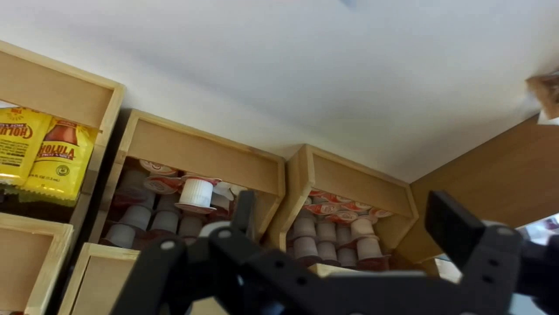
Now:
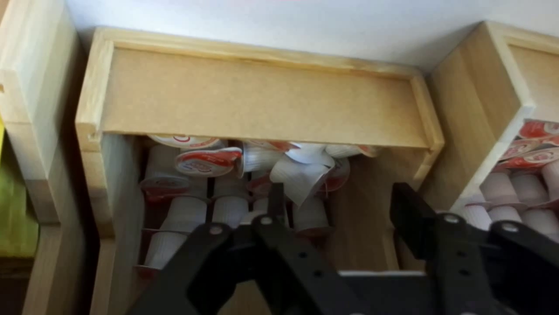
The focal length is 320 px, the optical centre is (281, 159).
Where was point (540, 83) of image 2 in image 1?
[330, 175]
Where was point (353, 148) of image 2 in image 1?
[244, 189]
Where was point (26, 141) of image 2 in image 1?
[98, 153]
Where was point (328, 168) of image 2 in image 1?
[230, 200]
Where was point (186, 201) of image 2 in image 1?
[139, 208]
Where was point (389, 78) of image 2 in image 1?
[267, 160]
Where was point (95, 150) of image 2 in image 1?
[120, 163]
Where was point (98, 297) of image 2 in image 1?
[93, 238]
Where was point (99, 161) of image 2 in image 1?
[119, 168]
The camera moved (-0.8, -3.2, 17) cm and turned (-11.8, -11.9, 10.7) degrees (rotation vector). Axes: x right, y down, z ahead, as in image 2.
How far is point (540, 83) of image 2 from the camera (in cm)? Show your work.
Match in image 1: (330, 175)
Lens distortion: small
With the camera's turn undone = (330, 175) rotated by (11.8, 11.9, -10.7) degrees = (398, 91)
Disparity in x = 398 - 540 = -142 px
Pixels from centre = 398 - 281 = 117 px
Depth = (focal length · move right - pixels from centre · move ahead) / disparity = (320 · (-0.8) - 117 · 17) / (-142) = (-256 - 1989) / (-142) = -2245 / (-142) = 15.8 cm
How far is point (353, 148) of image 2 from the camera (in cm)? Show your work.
Match in image 1: (244, 189)
Lens distortion: small
With the camera's turn undone = (244, 189) rotated by (11.8, 11.9, -10.7) degrees = (311, 123)
Disparity in x = 311 - 353 = -42 px
Pixels from centre = 311 - 281 = 30 px
Depth = (focal length · move right - pixels from centre · move ahead) / disparity = (320 · (-0.8) - 30 · 17) / (-42) = (-256 - 510) / (-42) = -766 / (-42) = 18.2 cm
